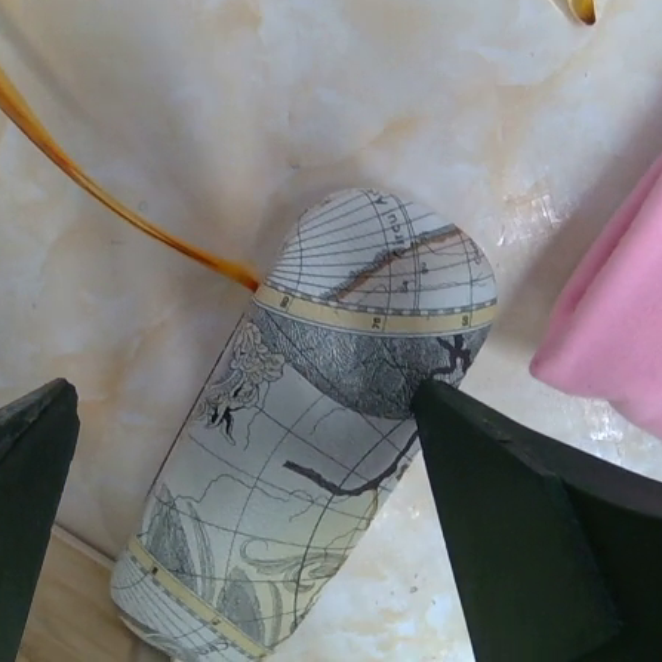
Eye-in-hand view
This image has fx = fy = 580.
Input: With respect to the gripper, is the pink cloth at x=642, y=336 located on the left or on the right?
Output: Looks like right.
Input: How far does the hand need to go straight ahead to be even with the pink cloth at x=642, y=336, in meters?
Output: 0.007 m more.
